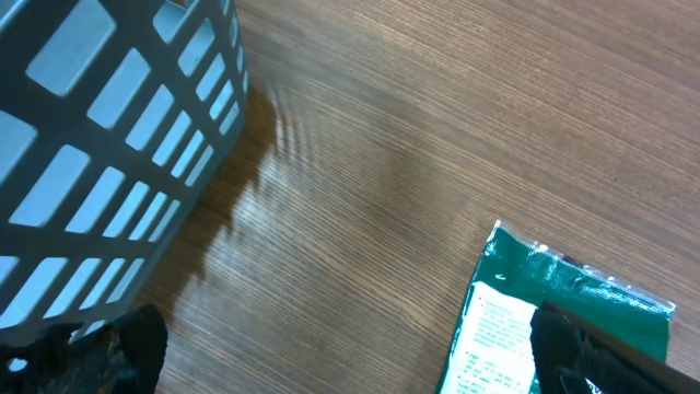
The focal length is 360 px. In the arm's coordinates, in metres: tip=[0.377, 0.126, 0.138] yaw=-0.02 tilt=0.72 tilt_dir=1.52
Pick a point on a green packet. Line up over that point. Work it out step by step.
Green packet: at (526, 275)
Going straight down, the gripper lands at: (342, 305)
Error right in the picture ≈ 0.129 m
Error up in the picture ≈ 0.022 m
Picture right, in the arm's axes = (cos(yaw), sin(yaw)) = (cos(-0.02), sin(-0.02)) = (1.000, -0.020)
Picture up, in the arm's axes = (-sin(yaw), cos(yaw)) = (0.020, 1.000)
Move = error right * picture right + error up * picture up = 0.129 * (1.000, -0.020) + 0.022 * (0.020, 1.000) = (0.129, 0.019) m
Goal = tip + move = (0.377, 0.126) + (0.129, 0.019) = (0.506, 0.145) m
Distance to move = sqrt(0.129^2 + 0.019^2) = 0.130 m
Lined up to begin with (within 0.02 m)? 0.130 >= 0.02, so no
